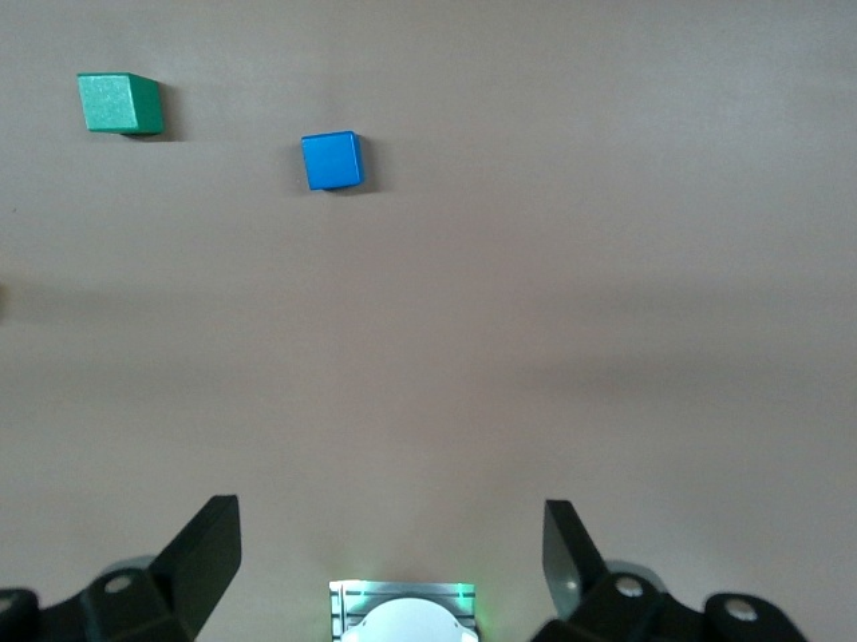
Question: I need to center on the blue block at (331,154). Shift left or right?
1) left
2) right
Answer: 1

Question: Determine the axial distance between the fingertips and the blue block at (331,154).
1) 13.8 inches
2) 6.3 inches
Answer: 1

Question: The blue block at (331,154): how far above or below the gripper axis, as the wrist camera sees it?
1) 7.1 inches down
2) 7.1 inches up
Answer: 2

